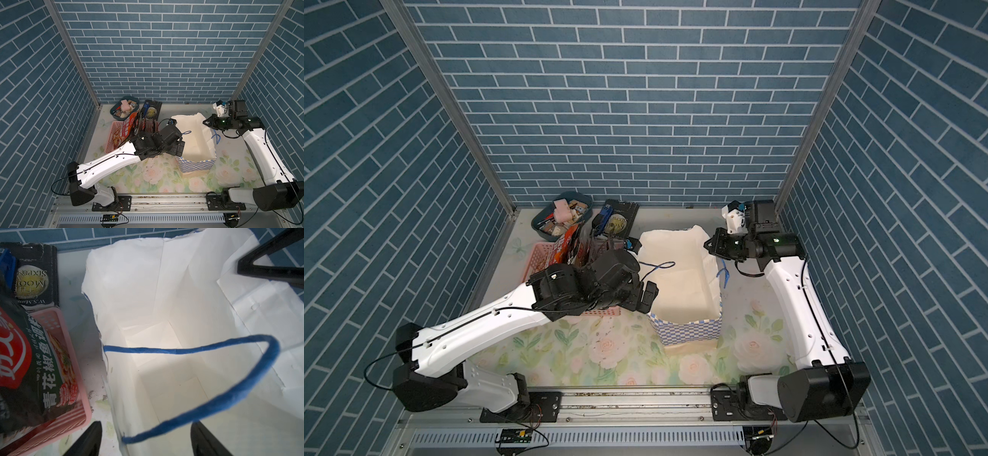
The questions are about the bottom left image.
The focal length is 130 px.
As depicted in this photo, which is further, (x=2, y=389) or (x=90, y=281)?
(x=90, y=281)

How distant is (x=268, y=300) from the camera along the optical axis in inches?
5.95

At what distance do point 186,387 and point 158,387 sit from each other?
0.252ft

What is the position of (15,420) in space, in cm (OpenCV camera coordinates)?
(-11.8, 6.3, 10.0)

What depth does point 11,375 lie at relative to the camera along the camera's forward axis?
11.8 cm

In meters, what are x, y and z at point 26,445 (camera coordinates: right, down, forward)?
(-0.218, 0.168, 0.201)

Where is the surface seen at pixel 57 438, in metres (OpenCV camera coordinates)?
(-0.175, 0.166, 0.218)

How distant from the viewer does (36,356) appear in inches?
6.51

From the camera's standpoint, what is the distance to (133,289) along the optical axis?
196 mm

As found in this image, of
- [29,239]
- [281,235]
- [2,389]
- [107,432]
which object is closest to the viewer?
[2,389]

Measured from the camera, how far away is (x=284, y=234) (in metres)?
0.129

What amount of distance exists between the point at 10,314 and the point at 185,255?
23.6cm

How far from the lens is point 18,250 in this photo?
378 millimetres

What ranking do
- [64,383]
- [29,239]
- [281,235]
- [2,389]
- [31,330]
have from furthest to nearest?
[29,239] > [64,383] > [31,330] > [281,235] > [2,389]

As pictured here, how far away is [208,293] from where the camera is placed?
193mm

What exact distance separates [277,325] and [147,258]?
168 millimetres

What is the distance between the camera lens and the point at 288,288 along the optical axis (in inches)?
5.51

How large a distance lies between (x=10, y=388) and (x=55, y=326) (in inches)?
9.23

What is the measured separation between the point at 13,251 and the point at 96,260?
44.7 centimetres

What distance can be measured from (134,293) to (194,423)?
181mm

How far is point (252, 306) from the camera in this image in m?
0.160

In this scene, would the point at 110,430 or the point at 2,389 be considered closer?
the point at 2,389

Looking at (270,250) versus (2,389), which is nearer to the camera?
(2,389)
